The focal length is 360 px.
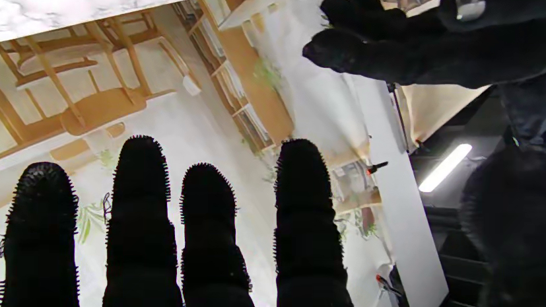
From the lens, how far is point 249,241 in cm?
81.8

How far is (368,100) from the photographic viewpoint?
185.3 centimetres

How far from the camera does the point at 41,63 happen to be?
529 mm

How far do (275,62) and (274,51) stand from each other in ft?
0.128

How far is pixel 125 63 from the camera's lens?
2.193ft

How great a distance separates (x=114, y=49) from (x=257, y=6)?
1.860 ft

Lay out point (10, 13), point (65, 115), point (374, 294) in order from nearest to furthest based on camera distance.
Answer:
point (10, 13) → point (65, 115) → point (374, 294)

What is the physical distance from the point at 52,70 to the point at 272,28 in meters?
0.752

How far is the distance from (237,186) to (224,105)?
0.659ft

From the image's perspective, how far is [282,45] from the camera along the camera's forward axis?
3.844 feet

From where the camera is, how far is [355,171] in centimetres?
134.6

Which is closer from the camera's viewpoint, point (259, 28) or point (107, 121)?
point (107, 121)

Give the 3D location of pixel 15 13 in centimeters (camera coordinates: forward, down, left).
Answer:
(30.5, -13.3, 24.4)

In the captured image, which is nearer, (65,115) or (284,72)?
(65,115)

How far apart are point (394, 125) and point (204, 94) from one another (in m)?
1.453

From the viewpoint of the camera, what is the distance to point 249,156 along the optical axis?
2.938 ft

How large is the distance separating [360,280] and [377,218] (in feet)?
0.904

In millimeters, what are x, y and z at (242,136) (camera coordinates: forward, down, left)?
(892, -41, 78)

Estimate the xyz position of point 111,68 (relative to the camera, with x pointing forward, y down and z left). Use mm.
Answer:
(639, -161, 304)

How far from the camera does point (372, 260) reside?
4.207ft

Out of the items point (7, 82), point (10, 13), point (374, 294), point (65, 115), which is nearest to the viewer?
point (10, 13)

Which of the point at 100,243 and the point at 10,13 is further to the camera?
the point at 100,243

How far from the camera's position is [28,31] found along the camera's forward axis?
0.367 metres
